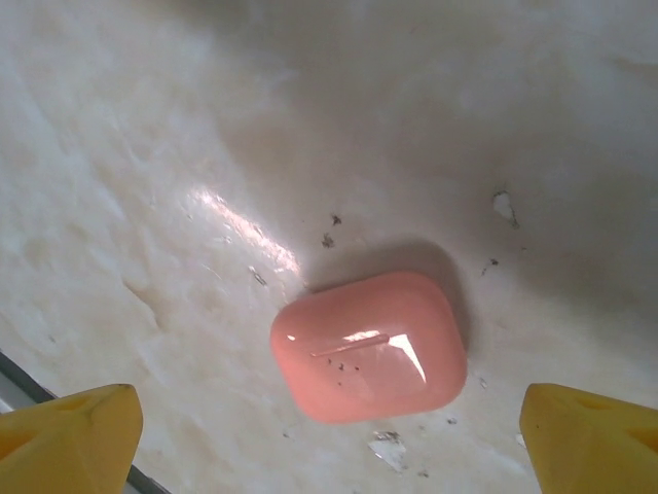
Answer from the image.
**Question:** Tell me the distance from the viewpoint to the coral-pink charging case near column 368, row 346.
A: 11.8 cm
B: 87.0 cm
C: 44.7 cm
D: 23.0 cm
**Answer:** A

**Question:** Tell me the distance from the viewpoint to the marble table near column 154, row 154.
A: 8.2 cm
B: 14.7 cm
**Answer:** B

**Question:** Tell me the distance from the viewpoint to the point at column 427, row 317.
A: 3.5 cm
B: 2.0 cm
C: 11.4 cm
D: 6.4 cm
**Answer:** C

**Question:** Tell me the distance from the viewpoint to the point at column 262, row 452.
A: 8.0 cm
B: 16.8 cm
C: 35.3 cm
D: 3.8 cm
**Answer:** B

